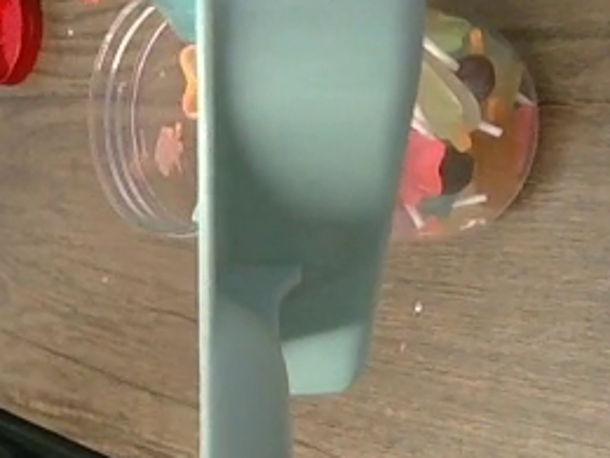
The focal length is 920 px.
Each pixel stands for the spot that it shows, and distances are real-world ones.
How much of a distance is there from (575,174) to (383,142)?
0.204 meters

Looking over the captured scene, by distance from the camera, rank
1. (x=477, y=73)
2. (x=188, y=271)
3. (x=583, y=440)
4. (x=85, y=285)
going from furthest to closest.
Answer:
(x=85, y=285), (x=188, y=271), (x=583, y=440), (x=477, y=73)

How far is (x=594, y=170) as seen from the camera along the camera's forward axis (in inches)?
11.24

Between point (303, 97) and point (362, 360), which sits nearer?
point (303, 97)

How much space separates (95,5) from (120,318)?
157 millimetres

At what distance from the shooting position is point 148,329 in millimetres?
436

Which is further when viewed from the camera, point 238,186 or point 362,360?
point 362,360

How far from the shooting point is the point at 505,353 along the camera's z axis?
12.14 inches

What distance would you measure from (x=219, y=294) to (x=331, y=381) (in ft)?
0.130

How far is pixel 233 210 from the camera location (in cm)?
9.9

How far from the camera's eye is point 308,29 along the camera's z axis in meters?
0.093

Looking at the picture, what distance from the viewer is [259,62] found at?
0.092m

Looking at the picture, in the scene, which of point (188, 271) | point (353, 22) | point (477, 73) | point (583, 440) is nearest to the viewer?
point (353, 22)

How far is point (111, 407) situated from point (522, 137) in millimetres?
271

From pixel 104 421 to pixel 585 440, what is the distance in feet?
0.848

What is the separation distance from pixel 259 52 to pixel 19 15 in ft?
1.411

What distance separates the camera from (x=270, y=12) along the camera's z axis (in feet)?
0.300

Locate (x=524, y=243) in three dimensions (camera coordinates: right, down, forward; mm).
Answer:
(70, 5, 302)

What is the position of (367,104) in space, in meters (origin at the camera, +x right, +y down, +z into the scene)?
(0.006, -0.013, 0.096)

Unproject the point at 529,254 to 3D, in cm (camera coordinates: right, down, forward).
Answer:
(7.2, 0.8, 30.1)

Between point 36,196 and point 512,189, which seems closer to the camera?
point 512,189

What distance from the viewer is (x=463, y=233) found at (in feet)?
1.040

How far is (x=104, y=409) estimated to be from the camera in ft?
1.517
